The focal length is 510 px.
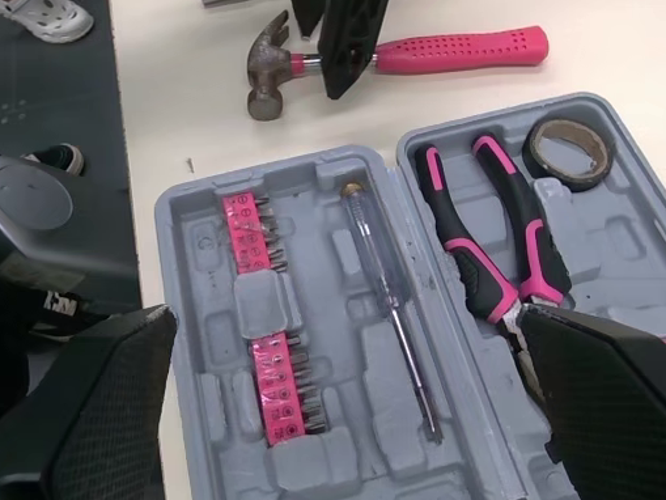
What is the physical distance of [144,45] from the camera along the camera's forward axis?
344 millimetres

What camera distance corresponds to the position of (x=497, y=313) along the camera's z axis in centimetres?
23.4

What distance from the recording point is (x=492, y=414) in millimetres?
215

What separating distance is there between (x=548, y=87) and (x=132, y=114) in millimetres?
255

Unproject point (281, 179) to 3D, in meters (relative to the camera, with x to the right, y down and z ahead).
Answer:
(-0.027, -0.037, 0.271)

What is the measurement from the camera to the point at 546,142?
28.1 centimetres

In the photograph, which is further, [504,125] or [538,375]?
[504,125]

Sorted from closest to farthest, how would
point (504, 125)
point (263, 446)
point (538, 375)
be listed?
1. point (538, 375)
2. point (263, 446)
3. point (504, 125)

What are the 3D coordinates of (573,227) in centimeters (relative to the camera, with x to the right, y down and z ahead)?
(11.9, -1.1, 25.7)

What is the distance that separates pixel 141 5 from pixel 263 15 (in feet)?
0.296

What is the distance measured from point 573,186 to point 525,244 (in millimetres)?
50

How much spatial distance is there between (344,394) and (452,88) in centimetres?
19.5

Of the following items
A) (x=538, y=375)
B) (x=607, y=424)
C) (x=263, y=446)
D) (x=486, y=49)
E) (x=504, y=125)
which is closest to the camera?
(x=607, y=424)

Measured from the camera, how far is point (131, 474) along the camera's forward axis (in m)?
0.073

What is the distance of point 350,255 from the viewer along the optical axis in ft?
0.835

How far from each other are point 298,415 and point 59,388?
0.164 metres

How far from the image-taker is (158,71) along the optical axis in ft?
1.091

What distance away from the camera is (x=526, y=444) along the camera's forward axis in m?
0.214

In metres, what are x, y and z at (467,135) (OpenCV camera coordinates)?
(0.072, -0.061, 0.279)

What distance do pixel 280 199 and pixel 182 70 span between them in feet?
0.420

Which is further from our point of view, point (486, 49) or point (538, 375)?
point (486, 49)

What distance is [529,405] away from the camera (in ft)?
0.725
